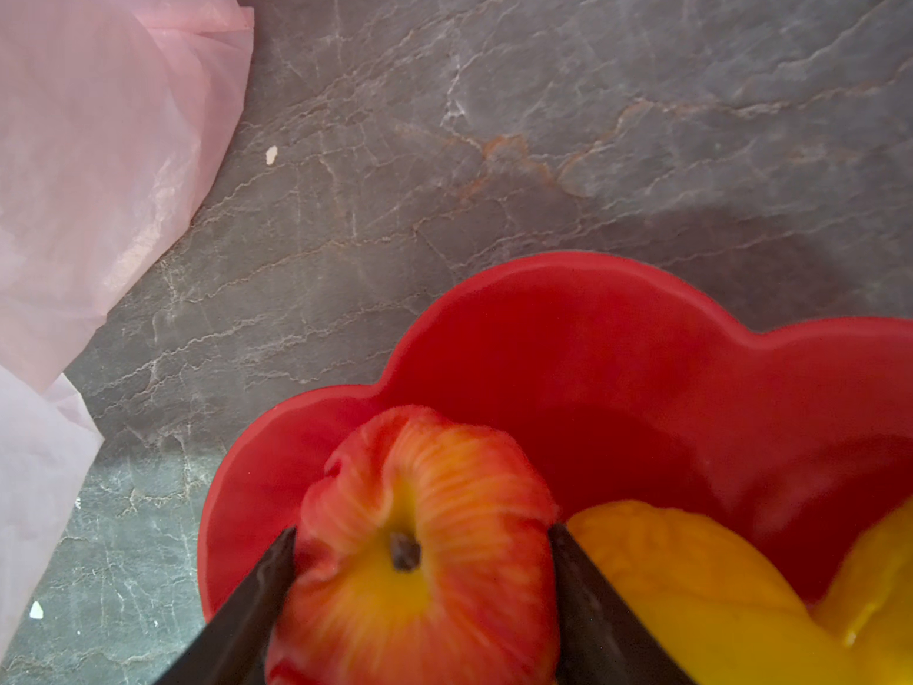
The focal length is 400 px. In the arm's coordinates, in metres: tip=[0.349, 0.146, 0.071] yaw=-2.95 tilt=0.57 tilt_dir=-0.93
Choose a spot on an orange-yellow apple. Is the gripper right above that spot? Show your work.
Orange-yellow apple: at (427, 473)
Where the gripper would land: (412, 554)
Offset right in the picture ≈ 0.007 m
Offset up in the picture ≈ 0.022 m
Picture right, in the arm's axes = (cos(yaw), sin(yaw)) = (cos(-2.95), sin(-2.95)) = (-0.982, -0.190)
Picture up, in the arm's axes = (-sin(yaw), cos(yaw)) = (0.190, -0.982)
Move = offset right × picture right + offset up × picture up = 0.007 × (-0.982, -0.190) + 0.022 × (0.190, -0.982) = (-0.003, -0.023) m
Target = tip + move = (0.349, 0.146) + (-0.003, -0.023) = (0.346, 0.123) m
Distance to move = √((-0.003)² + (-0.023)²) = 0.023 m
Lined up (within 0.02 m)? 0.023 ≥ 0.02, so no
